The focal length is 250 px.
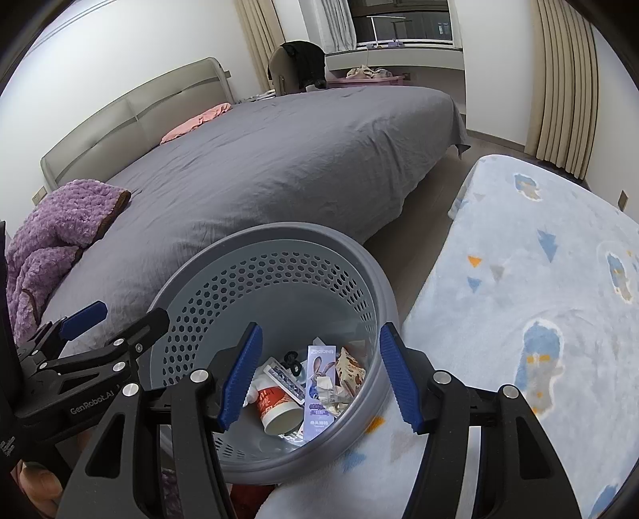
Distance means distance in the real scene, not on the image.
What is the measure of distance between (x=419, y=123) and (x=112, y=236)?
2.961 feet

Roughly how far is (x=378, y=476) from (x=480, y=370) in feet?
0.341

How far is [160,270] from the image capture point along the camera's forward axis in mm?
299

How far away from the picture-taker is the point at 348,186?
492 mm

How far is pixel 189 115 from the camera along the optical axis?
161.0 centimetres

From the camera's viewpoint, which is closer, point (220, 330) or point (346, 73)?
point (220, 330)

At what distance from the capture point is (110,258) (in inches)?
12.92

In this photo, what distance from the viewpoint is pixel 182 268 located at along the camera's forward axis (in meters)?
0.267

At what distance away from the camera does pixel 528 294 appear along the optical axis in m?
0.169

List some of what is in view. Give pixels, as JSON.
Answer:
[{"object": "light blue patterned blanket", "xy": [539, 300]}]

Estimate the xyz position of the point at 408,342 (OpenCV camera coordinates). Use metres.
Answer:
(0.067, 0.053, 0.174)

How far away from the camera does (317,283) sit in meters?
0.313

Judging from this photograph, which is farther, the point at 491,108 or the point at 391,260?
the point at 491,108

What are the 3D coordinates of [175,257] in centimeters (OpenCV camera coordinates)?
(-20.9, -2.2, 31.1)

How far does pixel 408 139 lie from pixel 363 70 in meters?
1.839

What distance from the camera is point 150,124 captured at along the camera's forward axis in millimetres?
1416

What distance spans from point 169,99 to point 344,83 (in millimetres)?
1597

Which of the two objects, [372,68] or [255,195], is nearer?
[255,195]
